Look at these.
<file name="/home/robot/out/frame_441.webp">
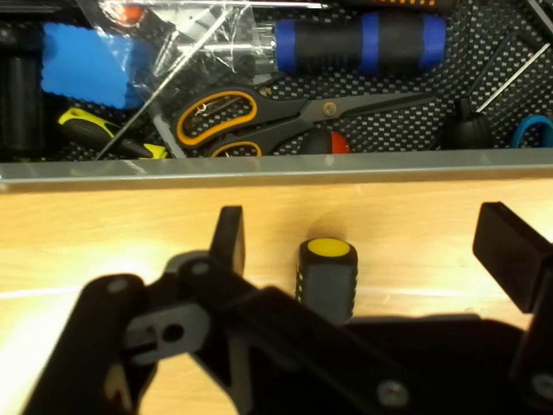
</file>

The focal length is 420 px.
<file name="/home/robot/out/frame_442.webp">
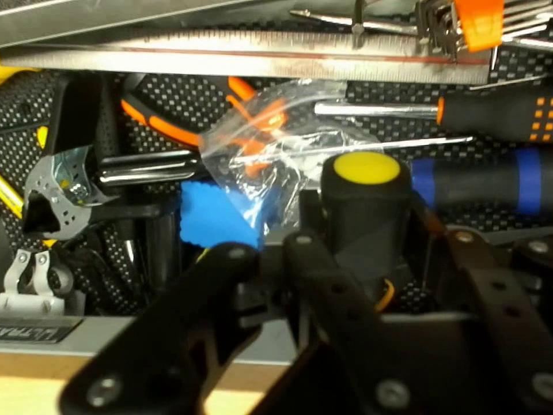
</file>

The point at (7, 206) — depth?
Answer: 40.6 cm
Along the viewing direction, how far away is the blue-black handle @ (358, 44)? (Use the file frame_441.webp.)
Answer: 34.6 cm
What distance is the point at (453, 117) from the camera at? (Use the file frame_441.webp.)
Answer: 38.1 cm
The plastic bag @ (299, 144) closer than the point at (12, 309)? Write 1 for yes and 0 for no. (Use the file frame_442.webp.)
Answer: 1
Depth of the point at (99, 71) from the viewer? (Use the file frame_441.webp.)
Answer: 35.5 cm
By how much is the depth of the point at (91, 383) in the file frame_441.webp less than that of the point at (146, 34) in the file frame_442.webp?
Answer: 20.4 cm
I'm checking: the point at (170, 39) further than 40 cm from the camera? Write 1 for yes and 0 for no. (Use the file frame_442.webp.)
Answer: 0
